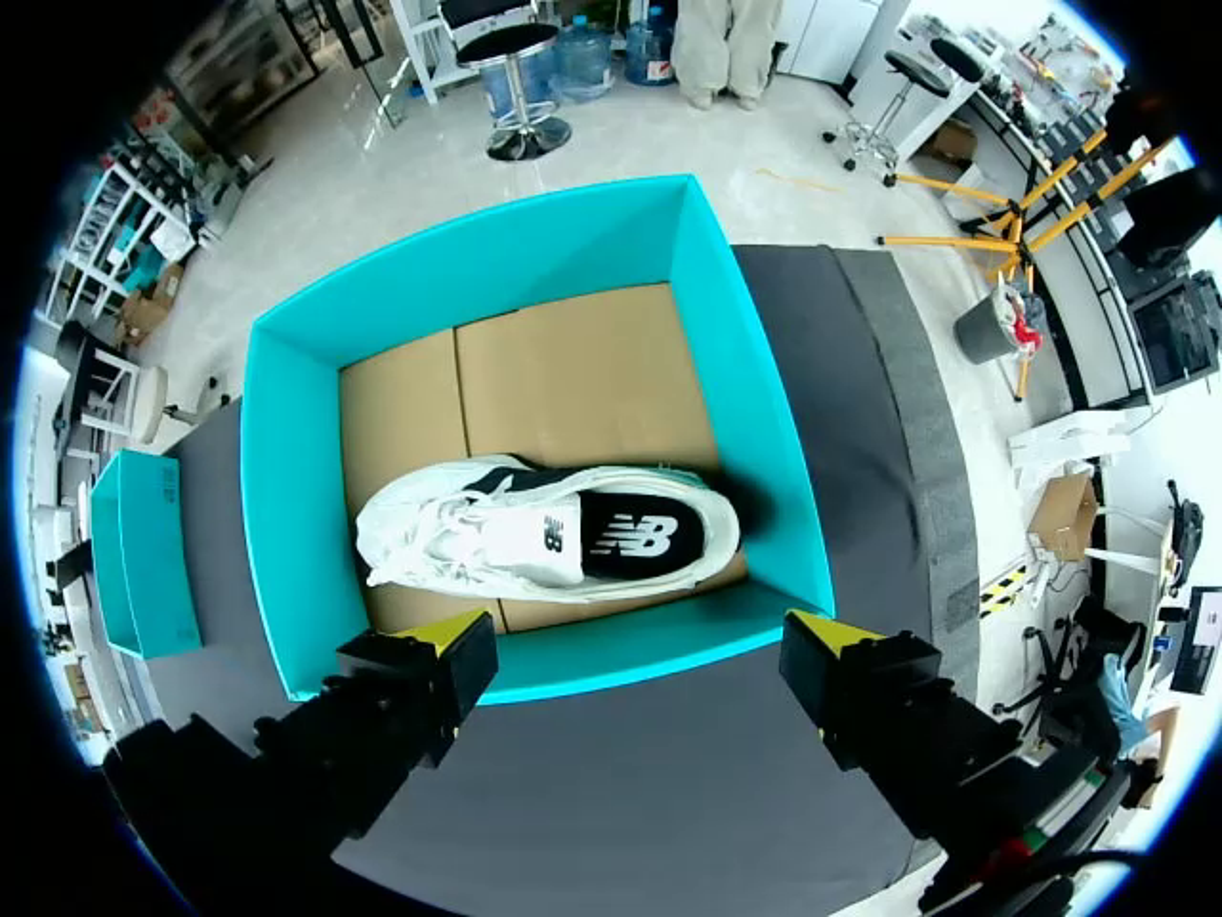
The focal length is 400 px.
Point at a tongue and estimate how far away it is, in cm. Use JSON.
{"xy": [531, 543], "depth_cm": 22.8}
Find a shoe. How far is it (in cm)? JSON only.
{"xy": [493, 526], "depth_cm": 23.2}
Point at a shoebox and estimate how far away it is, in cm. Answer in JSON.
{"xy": [575, 325], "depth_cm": 34.2}
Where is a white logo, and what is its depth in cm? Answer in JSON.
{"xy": [638, 539], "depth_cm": 27.8}
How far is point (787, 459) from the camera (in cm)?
20.8
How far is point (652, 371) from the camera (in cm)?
34.1
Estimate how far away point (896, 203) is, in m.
1.327
